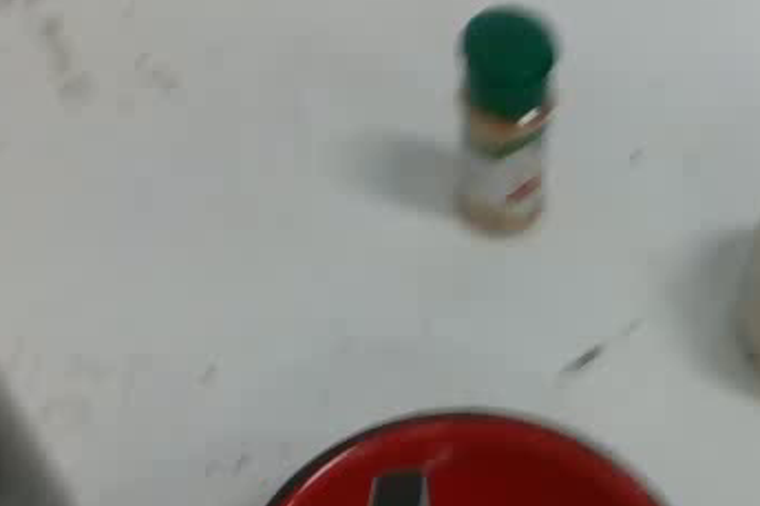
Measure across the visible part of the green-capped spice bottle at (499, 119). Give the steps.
True span ≈ 3.1 cm
Edges: (464, 119), (546, 121)
Apparent span = √((546 − 464)² + (121 − 119)²) = 82 px
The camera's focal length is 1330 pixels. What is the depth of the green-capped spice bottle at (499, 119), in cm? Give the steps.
Depth = focal length × true span / apparent span = 1330 × 3.1 / 82 = 50.3 cm
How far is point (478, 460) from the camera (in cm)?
45.2
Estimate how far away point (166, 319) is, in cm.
53.1
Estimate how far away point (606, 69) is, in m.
0.612
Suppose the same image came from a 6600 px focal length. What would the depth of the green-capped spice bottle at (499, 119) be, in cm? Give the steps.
Depth = focal length × true span / apparent span = 6600 × 3.1 / 82 = 249.5 cm
